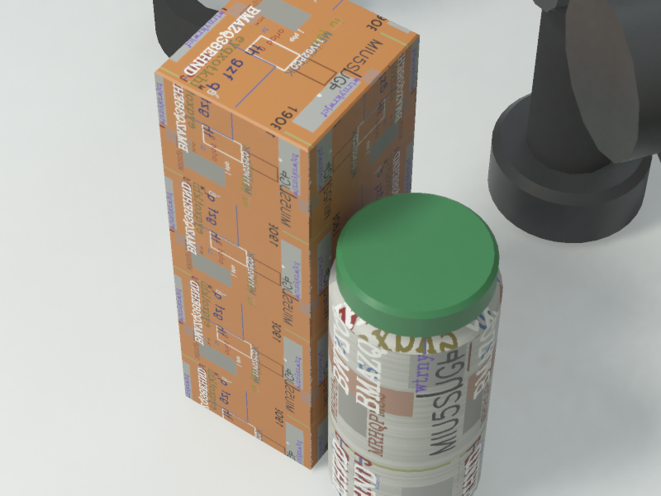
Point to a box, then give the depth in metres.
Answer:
(276,196), 0.683 metres

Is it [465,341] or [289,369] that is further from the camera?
[289,369]

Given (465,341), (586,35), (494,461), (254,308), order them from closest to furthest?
(586,35) < (465,341) < (254,308) < (494,461)

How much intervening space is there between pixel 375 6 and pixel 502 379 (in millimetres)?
246

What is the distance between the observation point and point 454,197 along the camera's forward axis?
91.0cm

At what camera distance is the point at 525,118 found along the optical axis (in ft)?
2.935

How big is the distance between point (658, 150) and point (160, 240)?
359mm

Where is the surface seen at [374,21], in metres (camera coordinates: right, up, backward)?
(0.016, 0.083, -0.693)

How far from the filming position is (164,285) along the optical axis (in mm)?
874

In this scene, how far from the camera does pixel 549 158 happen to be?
87.0cm

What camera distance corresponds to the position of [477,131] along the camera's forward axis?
93.7 centimetres

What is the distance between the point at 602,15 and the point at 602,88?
0.026 meters

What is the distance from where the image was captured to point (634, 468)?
81.2 centimetres

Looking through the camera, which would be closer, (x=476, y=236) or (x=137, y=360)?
(x=476, y=236)

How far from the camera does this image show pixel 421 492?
0.763 m

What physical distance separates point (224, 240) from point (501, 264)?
199 mm

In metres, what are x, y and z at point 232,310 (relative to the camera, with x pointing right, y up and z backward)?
(-0.039, -0.025, -0.758)

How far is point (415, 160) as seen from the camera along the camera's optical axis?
92.4 centimetres
